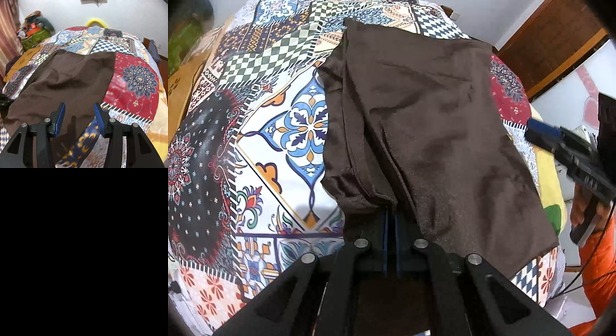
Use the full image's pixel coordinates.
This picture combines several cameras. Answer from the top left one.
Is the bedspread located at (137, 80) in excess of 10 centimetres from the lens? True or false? True.
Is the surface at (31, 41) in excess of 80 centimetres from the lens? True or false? True.
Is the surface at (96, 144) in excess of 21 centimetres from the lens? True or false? False.
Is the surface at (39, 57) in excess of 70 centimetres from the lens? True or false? False.
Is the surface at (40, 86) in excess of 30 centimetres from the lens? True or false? False.
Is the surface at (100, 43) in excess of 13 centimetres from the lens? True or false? True.
